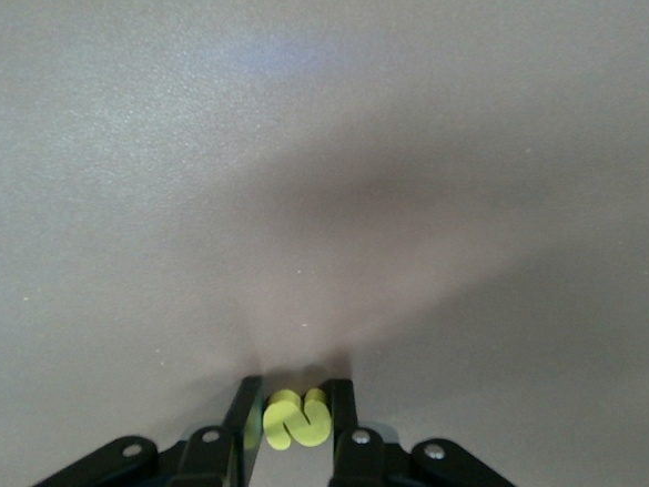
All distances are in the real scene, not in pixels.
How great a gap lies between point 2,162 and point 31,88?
0.03 metres

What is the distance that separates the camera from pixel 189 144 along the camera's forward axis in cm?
13.9

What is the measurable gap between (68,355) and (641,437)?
22.0 cm

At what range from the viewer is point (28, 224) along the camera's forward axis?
0.476ft

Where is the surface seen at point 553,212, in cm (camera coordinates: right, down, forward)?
(7.7, -1.0, 14.4)

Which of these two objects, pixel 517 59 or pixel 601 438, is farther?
pixel 601 438

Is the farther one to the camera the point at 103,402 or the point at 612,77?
the point at 103,402

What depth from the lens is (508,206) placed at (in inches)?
5.65

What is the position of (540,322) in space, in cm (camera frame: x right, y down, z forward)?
(7.8, 2.8, 15.2)

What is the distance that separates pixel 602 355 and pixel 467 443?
0.06 m

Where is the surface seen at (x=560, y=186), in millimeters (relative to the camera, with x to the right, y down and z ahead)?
(79, -19, 142)

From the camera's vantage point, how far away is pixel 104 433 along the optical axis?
0.16 m

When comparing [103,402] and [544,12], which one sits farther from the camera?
[103,402]

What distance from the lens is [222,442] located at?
0.12 m

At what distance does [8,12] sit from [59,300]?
92mm

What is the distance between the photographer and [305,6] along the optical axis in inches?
5.13

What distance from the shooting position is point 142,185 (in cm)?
14.2

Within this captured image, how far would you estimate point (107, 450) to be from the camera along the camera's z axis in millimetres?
109

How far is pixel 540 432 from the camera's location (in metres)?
0.16

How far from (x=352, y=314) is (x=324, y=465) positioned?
64mm

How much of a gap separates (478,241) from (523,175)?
26 millimetres
